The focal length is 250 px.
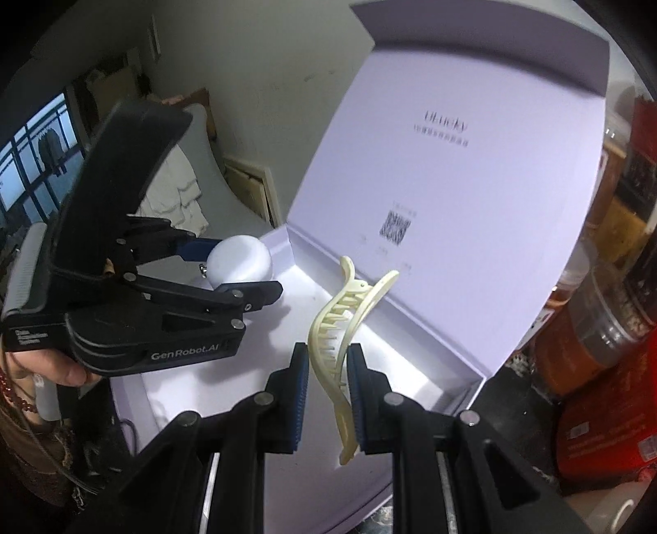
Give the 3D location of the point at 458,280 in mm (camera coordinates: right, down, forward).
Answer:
(79, -2, 137)

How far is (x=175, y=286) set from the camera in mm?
112

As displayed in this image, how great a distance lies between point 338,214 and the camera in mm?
204

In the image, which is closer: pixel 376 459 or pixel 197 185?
pixel 376 459

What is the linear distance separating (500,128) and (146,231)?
0.255 m

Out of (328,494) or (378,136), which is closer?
(328,494)

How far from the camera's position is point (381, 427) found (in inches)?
2.72

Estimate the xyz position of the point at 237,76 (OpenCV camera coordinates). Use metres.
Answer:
(-0.264, -0.617, 0.523)

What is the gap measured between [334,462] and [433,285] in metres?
0.144

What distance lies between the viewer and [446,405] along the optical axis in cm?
16.3

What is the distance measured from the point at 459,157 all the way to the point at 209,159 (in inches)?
32.32

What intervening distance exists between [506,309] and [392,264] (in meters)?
0.083

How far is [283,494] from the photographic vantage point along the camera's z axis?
13.6 cm

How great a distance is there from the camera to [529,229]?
0.107 metres

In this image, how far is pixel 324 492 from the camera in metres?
0.136

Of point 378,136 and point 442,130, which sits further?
point 378,136

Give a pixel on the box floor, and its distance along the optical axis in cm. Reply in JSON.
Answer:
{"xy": [387, 358], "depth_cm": 20.1}

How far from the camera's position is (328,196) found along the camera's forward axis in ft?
0.691

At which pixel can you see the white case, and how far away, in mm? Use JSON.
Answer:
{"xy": [240, 263], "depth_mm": 166}
